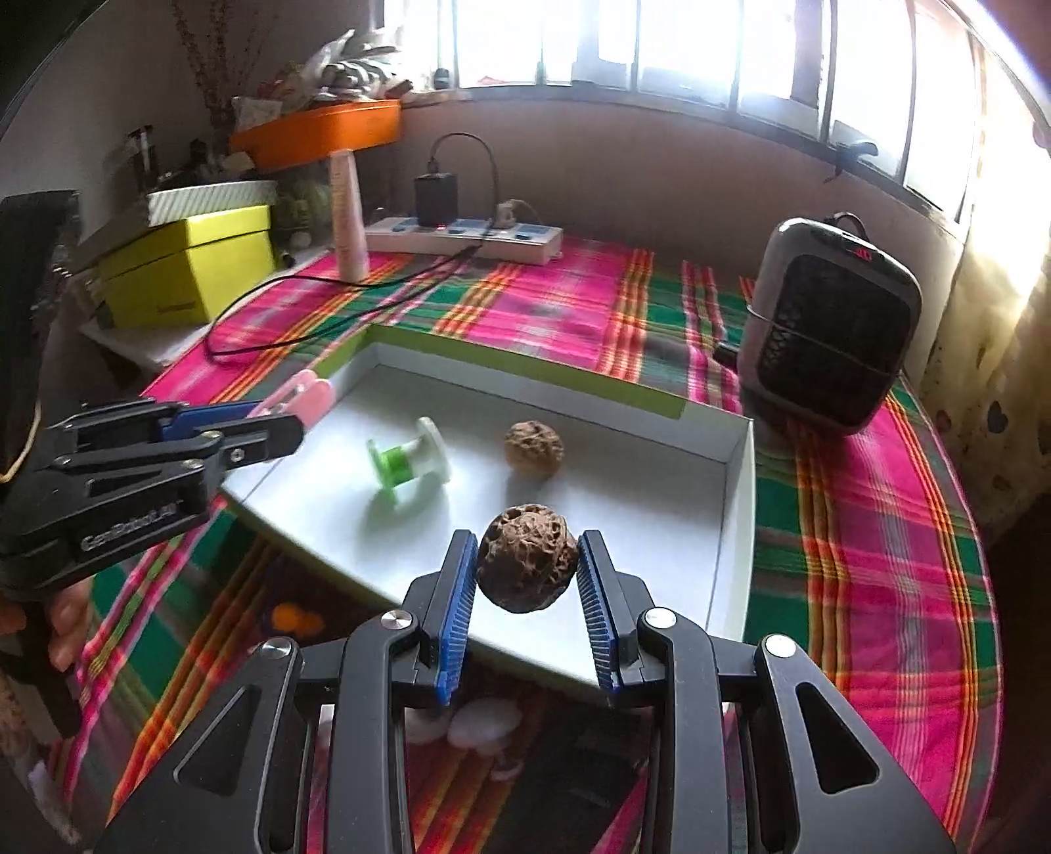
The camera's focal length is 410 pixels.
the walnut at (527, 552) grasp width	1.1 inches.
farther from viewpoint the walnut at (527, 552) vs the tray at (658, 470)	The tray.
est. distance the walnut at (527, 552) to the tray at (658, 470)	4.9 inches.
